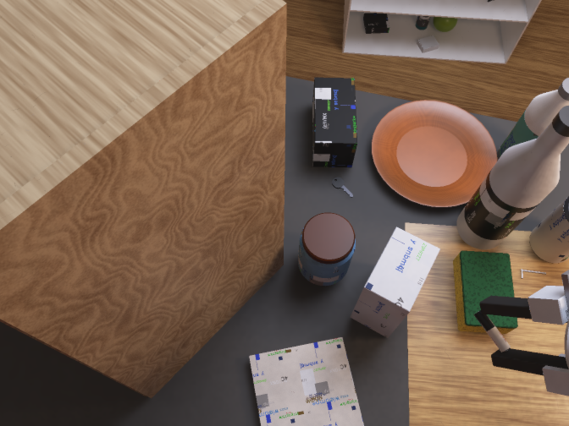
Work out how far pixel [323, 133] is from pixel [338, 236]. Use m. 0.191 m
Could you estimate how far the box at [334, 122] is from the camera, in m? 0.855 m
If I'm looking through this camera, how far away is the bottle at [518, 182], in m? 0.673 m
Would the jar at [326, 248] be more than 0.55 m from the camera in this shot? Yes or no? yes
